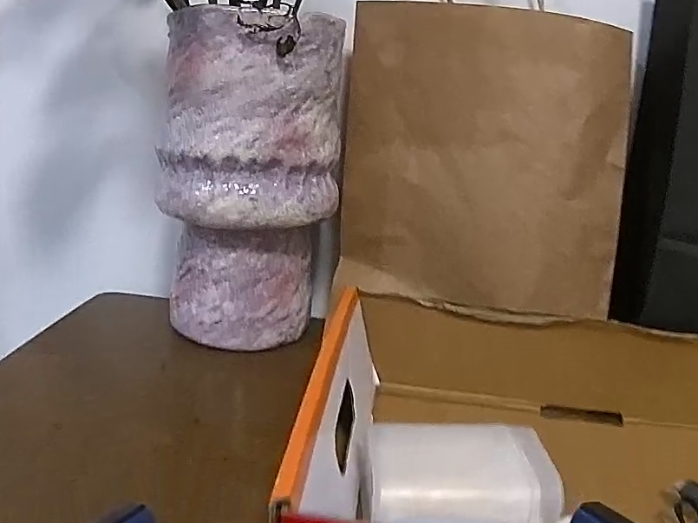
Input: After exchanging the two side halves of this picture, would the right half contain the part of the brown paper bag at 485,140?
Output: no
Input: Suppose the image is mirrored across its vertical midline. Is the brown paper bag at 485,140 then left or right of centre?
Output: left
